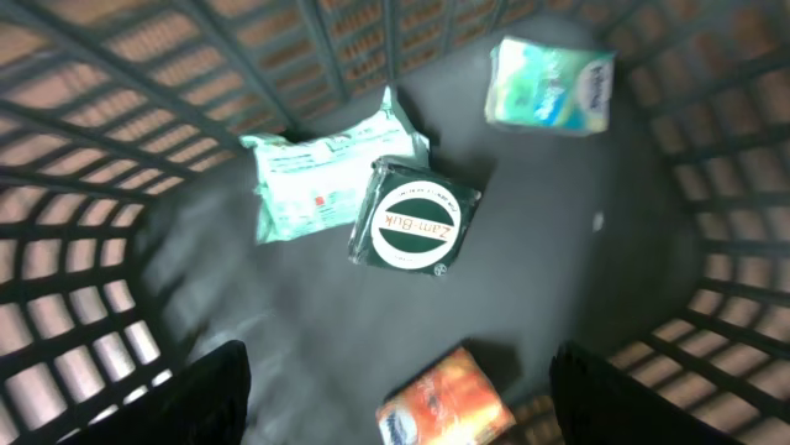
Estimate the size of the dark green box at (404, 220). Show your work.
Real size ~ 6.4 cm
Opposite edges: (362, 207), (461, 239)
Apparent size = sqrt((461 - 362)**2 + (239 - 207)**2) = 104 px
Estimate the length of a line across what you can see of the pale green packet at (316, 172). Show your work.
Real size ~ 10.6 cm
Opposite edges: (257, 192), (423, 137)
Apparent size = sqrt((423 - 257)**2 + (192 - 137)**2) = 175 px
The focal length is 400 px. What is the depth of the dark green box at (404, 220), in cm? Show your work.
Depth = focal length * real size / apparent size = 400 * 6.4 / 104 = 24.6 cm
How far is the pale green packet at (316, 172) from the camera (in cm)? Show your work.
Depth = focal length * real size / apparent size = 400 * 10.6 / 175 = 24.2 cm
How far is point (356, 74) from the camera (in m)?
0.22
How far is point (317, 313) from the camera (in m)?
0.27
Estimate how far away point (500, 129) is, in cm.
26.6
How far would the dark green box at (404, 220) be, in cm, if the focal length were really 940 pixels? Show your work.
Depth = focal length * real size / apparent size = 940 * 6.4 / 104 = 57.8 cm
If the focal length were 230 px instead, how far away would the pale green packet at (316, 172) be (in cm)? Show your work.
Depth = focal length * real size / apparent size = 230 * 10.6 / 175 = 13.9 cm
